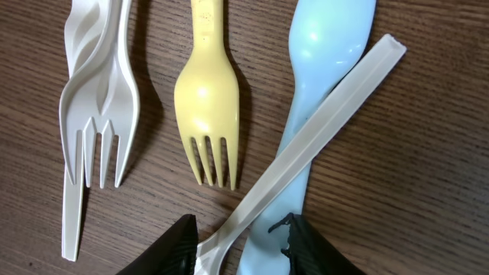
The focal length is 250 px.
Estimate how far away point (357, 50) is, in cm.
8.5
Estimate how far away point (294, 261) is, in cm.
8.6
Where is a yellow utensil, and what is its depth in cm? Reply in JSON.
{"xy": [206, 86], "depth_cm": 9.3}
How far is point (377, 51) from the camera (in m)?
0.087
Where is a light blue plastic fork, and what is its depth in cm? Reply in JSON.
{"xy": [331, 22], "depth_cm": 8.2}
